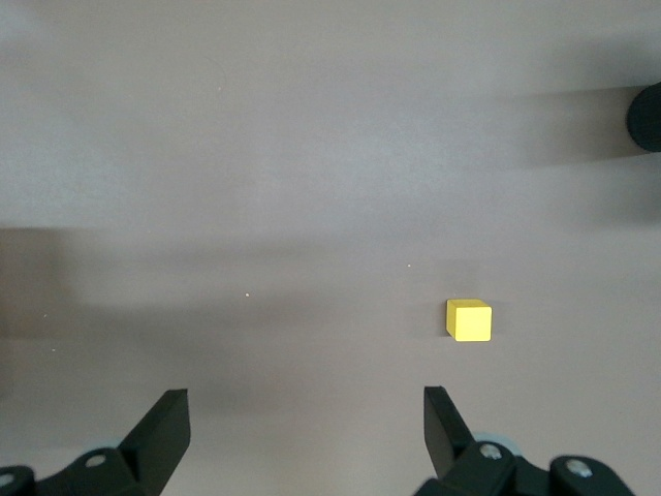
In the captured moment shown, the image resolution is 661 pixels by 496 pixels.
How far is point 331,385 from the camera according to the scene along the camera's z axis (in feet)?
2.044

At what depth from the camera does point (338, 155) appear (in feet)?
1.891

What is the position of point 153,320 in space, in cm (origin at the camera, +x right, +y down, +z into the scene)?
(-27.5, 10.9, 61.0)

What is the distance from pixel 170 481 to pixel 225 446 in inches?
4.32

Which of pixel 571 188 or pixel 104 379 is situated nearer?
pixel 571 188

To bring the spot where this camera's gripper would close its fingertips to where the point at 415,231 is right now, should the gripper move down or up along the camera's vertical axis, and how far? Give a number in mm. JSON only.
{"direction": "up", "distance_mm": 86}

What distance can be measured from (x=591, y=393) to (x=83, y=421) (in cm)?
80.6

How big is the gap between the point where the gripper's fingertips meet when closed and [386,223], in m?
0.447

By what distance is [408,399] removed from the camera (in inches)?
24.64

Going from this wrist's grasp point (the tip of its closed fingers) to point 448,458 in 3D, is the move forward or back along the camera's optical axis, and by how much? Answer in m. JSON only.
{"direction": "back", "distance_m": 0.042}

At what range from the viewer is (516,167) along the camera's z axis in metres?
0.578

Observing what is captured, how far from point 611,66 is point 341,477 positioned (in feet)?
2.422

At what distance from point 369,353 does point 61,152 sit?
21.39 inches

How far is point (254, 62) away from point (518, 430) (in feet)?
2.258

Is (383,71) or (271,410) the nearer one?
(383,71)

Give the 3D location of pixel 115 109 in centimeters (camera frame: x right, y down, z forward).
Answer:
(-31.2, -20.1, 56.7)

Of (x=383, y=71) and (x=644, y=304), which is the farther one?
(x=644, y=304)

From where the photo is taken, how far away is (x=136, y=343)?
614 mm

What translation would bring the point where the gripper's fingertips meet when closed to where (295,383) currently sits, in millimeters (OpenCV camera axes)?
(-47, 150, 459)

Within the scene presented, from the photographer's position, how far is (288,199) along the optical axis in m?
0.585

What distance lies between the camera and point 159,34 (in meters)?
0.552

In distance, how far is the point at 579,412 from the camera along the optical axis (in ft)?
2.056

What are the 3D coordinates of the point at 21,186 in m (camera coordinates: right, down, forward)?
(-0.458, -0.093, 0.580)

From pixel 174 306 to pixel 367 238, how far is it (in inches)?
12.23

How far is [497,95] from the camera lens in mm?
564
